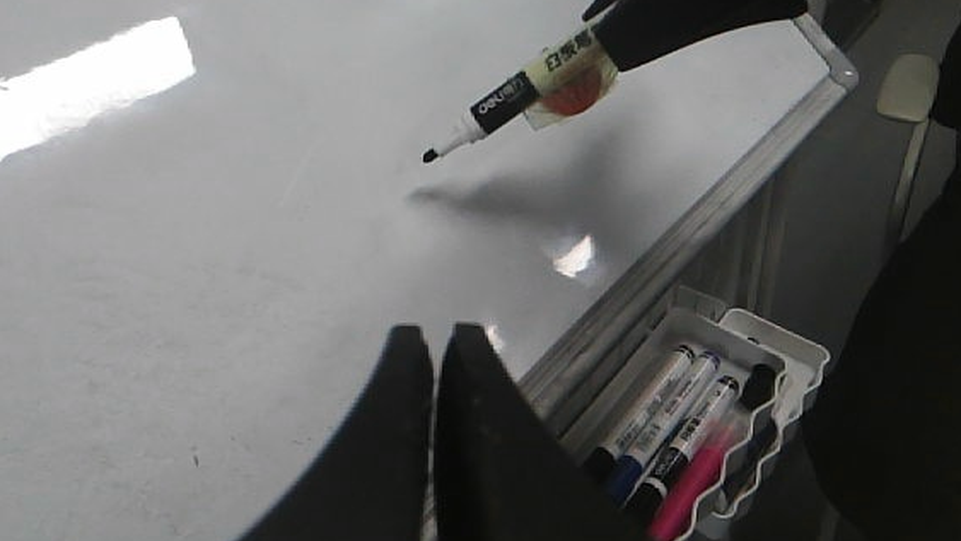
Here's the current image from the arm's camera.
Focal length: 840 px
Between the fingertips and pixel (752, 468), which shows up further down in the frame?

pixel (752, 468)

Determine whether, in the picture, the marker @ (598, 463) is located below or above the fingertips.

below

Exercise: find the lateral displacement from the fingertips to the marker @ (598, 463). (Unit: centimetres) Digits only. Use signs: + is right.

10.5

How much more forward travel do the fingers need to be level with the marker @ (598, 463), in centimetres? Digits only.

31.8

